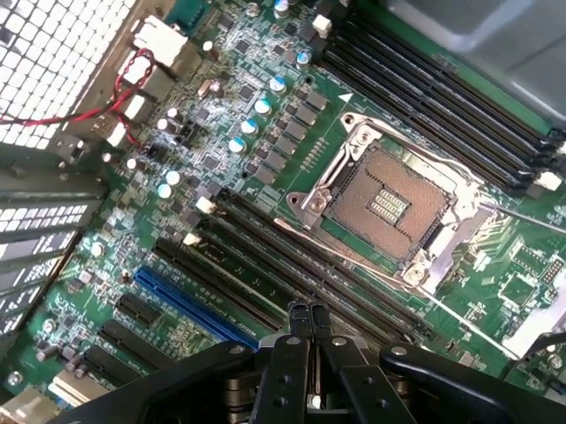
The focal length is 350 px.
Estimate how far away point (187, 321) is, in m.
0.213
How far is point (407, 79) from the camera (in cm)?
19.6
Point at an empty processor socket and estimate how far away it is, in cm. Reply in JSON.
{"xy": [389, 208], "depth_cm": 20.2}
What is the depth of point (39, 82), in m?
0.143
